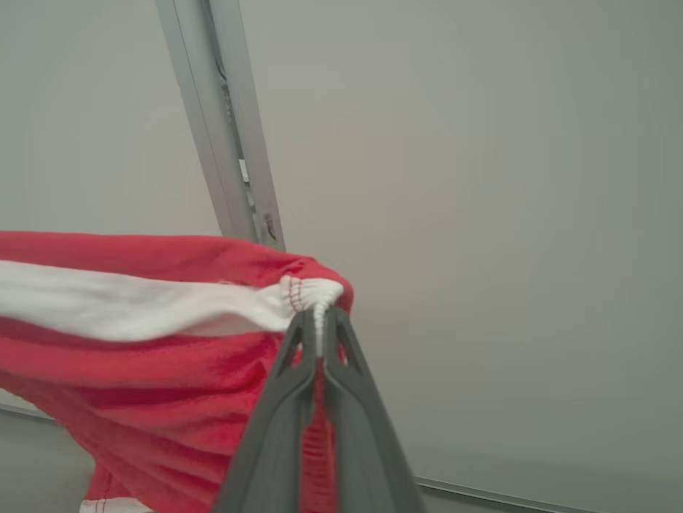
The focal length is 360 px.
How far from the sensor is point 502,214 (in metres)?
0.35

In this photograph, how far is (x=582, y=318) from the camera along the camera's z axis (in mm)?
368

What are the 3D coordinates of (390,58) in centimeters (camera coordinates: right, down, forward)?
(4.1, -16.6, 32.4)

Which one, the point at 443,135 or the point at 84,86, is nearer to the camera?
the point at 443,135

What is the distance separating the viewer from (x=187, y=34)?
1.135 ft

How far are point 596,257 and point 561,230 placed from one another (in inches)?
1.62

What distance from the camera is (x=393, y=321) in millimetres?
438

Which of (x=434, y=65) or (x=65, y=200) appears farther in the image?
(x=65, y=200)

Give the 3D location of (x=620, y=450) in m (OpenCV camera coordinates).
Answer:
(0.330, 0.229, 0.422)

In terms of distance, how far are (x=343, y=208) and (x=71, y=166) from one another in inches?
13.62

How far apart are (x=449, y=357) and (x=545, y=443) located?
6.77 inches

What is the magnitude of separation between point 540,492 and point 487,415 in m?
0.17

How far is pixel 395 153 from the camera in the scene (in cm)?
35.5

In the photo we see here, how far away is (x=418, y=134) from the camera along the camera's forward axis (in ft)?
1.12

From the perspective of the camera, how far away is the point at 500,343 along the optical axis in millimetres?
408

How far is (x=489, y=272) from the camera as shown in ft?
1.23

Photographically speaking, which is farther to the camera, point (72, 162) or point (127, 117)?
point (72, 162)
